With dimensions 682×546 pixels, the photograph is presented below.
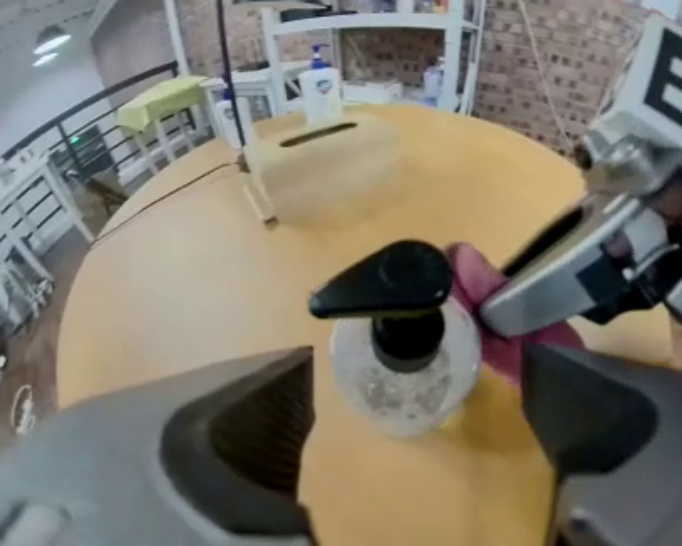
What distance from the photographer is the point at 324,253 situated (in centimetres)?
32.9

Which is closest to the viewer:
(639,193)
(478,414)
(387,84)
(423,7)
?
(639,193)

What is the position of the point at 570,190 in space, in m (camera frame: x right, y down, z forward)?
(0.404, -0.136, 0.311)

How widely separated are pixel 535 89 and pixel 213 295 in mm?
1566

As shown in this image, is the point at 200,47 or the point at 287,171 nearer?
the point at 287,171

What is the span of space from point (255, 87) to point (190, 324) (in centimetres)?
152.6

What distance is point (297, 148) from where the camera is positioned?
0.35m

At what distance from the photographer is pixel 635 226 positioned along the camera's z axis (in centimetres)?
5.7

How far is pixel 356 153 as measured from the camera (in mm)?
351

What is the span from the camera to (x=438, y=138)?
0.48m

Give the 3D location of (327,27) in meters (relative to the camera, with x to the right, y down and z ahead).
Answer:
(-0.115, -0.931, 0.717)

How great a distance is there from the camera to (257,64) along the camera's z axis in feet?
4.58

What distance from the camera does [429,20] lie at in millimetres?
530

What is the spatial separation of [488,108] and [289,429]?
1598mm

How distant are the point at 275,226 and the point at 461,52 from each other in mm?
1353

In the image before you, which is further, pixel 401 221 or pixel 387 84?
pixel 387 84

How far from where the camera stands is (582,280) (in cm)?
7.7
